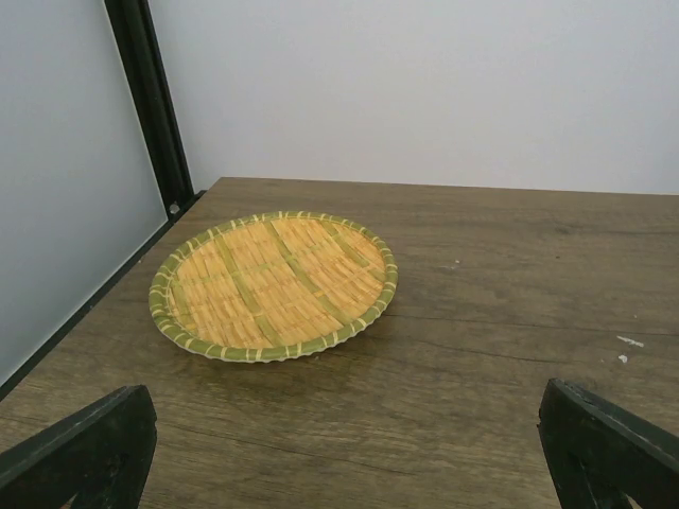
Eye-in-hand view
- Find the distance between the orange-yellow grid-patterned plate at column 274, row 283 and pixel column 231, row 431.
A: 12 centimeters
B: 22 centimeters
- A
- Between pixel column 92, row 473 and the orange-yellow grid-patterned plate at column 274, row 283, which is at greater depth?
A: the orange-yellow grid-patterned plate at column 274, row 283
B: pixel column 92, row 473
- A
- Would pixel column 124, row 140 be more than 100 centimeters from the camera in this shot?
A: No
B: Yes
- A
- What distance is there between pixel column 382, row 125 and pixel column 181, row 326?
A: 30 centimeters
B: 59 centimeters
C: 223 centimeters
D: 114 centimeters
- A
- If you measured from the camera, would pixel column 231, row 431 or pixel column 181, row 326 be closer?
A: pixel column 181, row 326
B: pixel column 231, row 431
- B
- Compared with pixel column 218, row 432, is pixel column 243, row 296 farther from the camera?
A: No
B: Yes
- B
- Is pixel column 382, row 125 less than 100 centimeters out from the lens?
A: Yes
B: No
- A
